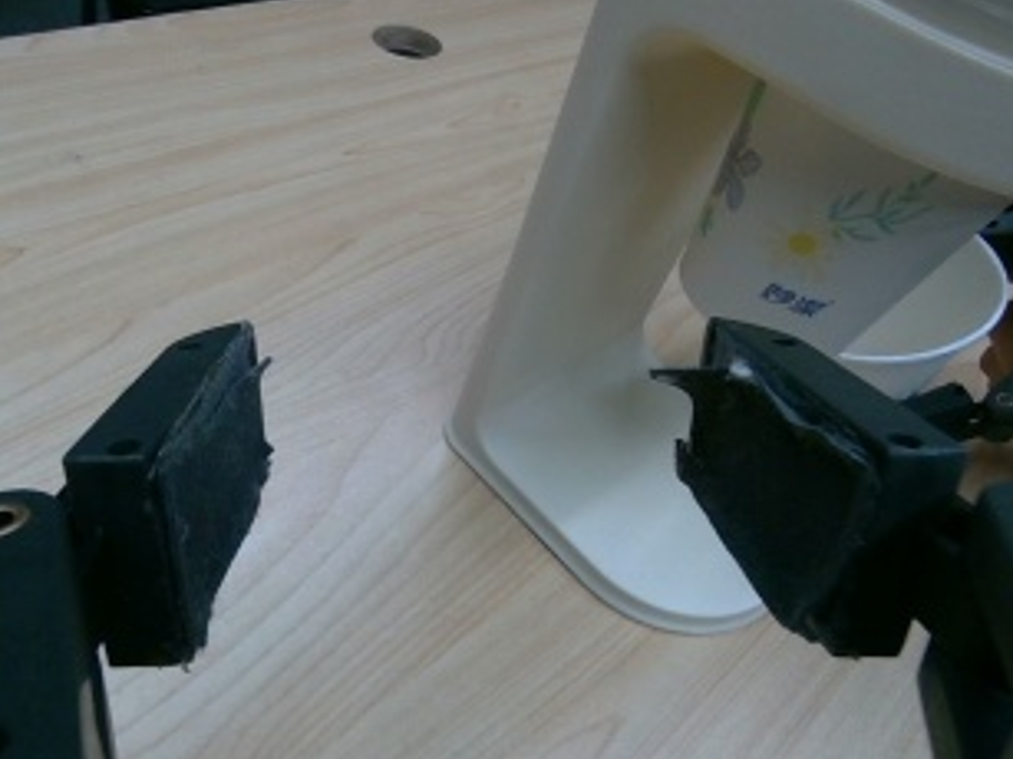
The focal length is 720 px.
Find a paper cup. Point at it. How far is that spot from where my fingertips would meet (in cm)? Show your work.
Where the fingertips would meet: pixel (464, 358), depth ≈ 10.8 cm
Paper cup: pixel (833, 222), depth ≈ 16.3 cm
Ahead = object depth − fingertip depth = 16.3 − 10.8 = 5.5 cm
Right of the fingertips ≈ 8.7 cm
Down from the fingertips ≈ -3.4 cm
Distance = √(ahead² + right² + down²) = √(5.5² + 8.7² + (-3.4)²) = 10.8 cm
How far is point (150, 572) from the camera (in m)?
0.075
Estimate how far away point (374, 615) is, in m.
0.232
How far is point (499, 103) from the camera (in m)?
0.467
